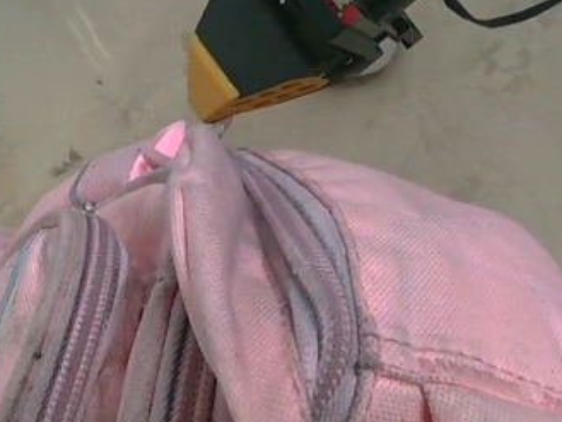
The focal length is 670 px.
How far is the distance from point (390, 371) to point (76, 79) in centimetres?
56.8

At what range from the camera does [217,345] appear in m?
0.09

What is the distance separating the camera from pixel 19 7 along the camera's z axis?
0.72 metres

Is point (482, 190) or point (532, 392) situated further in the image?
point (482, 190)

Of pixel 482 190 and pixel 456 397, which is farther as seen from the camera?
pixel 482 190

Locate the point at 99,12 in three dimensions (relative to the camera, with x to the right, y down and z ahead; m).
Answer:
(-0.182, -0.199, 0.676)

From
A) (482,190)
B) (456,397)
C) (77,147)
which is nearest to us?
(456,397)

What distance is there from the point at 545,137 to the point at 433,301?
366 mm

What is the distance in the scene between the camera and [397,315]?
0.338ft

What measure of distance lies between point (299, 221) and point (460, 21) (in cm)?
46.8

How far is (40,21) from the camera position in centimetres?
69.4

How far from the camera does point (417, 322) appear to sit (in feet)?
0.34

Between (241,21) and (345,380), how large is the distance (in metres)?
0.21

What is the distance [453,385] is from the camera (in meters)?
0.10

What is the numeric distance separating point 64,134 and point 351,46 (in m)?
0.35

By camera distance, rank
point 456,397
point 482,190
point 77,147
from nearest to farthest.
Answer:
point 456,397, point 482,190, point 77,147

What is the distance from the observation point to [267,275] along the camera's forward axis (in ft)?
0.34

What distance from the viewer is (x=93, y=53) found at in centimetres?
63.0

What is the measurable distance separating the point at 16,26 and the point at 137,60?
7.37 inches

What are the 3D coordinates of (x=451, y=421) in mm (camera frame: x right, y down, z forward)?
(24, 30, 94)

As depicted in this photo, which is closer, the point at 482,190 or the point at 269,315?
the point at 269,315

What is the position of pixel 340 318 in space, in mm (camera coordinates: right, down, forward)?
(9, 16, 98)

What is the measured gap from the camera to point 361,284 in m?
0.10
